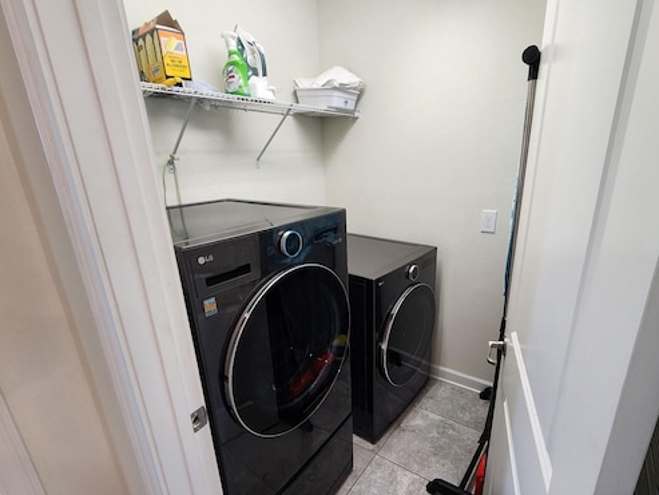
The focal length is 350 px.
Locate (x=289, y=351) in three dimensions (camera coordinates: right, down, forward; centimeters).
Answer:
(-13, 36, 118)

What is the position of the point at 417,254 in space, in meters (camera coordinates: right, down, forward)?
(0.51, 0.05, 1.93)

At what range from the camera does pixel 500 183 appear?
184 cm

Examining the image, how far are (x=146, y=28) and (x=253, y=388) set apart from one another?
132 centimetres

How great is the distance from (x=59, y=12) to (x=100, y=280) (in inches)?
15.7

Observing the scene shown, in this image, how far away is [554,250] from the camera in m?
0.61

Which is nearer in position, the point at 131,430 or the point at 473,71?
the point at 131,430

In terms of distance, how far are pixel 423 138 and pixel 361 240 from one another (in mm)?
717

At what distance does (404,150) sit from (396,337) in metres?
1.12

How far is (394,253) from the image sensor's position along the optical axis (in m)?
1.96

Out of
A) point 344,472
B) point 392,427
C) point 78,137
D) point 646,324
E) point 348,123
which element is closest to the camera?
point 646,324

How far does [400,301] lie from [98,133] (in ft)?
4.62

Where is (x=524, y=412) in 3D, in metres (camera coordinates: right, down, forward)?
(0.43, 0.36, 0.70)

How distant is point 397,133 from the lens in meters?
2.12

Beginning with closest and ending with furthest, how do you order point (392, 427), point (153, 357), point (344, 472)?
point (153, 357) → point (344, 472) → point (392, 427)

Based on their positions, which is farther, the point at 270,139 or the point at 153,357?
the point at 270,139

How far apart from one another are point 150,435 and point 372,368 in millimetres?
1126

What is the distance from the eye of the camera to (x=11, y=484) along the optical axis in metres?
0.73

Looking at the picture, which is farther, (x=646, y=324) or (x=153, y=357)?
(x=153, y=357)

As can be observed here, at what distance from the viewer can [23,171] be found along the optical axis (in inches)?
26.2

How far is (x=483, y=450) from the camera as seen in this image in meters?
1.61

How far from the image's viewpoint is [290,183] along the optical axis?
7.45 ft

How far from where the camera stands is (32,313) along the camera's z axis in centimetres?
70
